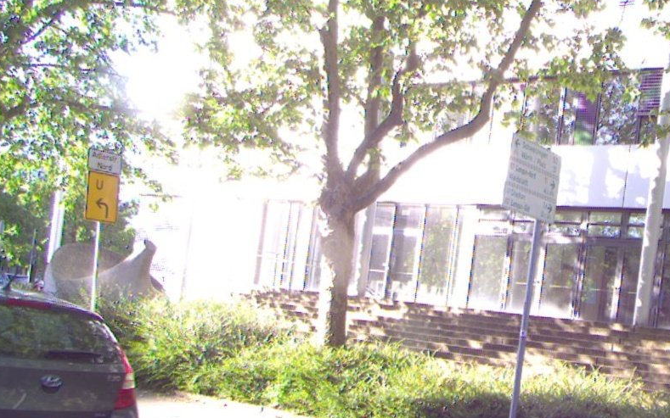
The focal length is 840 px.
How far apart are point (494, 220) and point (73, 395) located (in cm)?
2114

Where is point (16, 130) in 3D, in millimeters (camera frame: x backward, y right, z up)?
(-21097, -6905, 1551)

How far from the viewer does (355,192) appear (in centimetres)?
1319

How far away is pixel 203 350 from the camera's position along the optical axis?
42.5 ft

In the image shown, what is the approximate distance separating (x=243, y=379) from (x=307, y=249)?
18.8 metres

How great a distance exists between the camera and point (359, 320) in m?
21.2

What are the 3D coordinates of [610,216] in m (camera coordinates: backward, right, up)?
(-27.55, 9.29, -0.11)

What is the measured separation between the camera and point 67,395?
5.99 meters

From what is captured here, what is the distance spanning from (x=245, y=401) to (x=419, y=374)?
2.72 m

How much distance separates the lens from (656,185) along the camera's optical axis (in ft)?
57.8

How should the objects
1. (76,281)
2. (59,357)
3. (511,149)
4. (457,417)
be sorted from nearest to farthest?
(59,357), (511,149), (457,417), (76,281)

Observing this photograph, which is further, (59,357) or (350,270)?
(350,270)

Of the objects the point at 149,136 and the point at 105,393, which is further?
the point at 149,136

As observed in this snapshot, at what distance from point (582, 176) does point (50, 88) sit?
540 inches

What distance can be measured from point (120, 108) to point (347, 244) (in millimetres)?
9933

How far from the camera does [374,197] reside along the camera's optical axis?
12.2m

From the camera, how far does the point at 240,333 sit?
44.7 ft

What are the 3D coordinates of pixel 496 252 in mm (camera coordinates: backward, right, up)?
(-26135, 5050, -1233)

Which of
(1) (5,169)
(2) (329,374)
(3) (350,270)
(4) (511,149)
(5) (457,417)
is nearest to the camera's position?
(4) (511,149)

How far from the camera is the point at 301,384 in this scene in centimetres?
1142

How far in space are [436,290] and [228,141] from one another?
58.1ft

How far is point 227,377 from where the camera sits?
1236 cm
